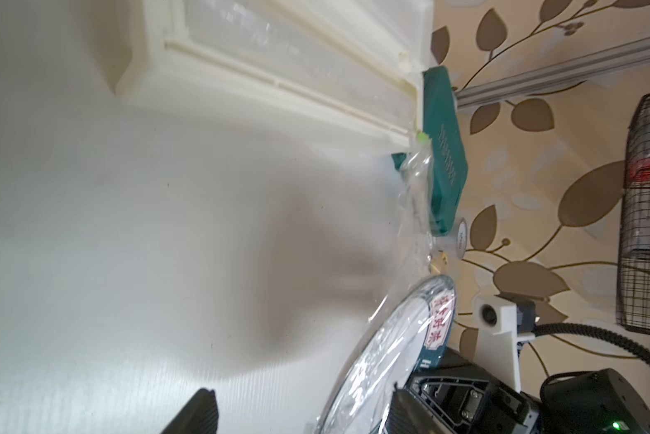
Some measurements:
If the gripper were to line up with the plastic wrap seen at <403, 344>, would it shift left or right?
right
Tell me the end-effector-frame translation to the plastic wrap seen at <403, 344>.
right: 7.9 centimeters, down: 7.6 centimeters, forward: 10.1 centimeters
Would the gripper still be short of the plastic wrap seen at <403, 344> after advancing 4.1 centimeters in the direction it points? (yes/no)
yes
